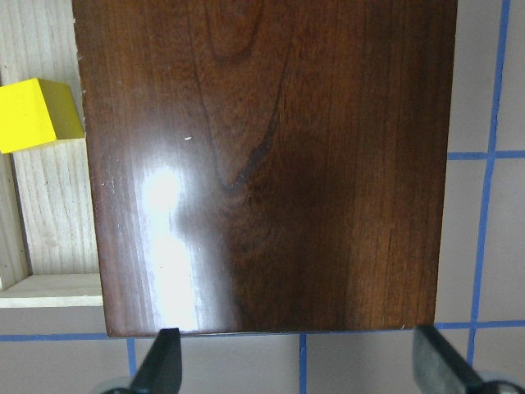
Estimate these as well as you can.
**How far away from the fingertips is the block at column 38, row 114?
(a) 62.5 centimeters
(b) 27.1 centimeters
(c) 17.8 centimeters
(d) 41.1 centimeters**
(b)

